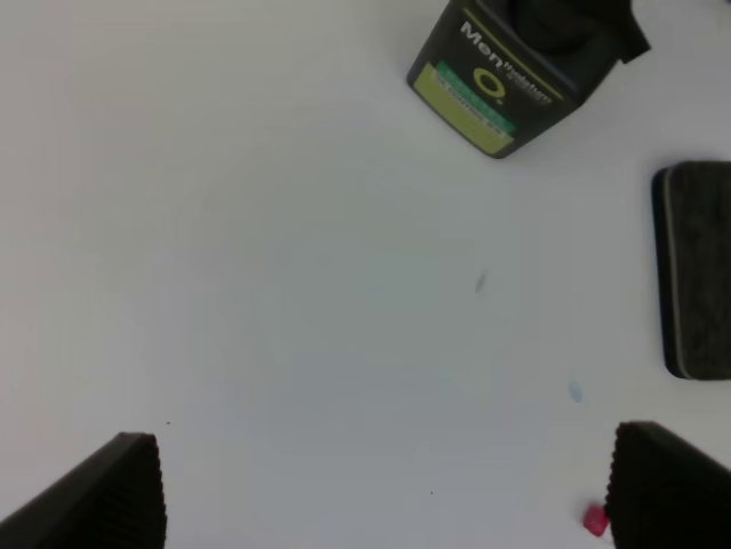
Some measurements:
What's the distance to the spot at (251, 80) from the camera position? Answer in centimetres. 33 cm
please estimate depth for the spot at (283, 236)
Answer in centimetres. 33 cm
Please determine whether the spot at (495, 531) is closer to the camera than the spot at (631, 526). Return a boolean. False
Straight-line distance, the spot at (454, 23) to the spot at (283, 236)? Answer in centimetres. 12 cm
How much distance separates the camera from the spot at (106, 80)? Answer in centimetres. 32 cm
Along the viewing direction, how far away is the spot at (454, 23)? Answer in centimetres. 27 cm
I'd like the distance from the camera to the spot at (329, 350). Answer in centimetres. 32 cm
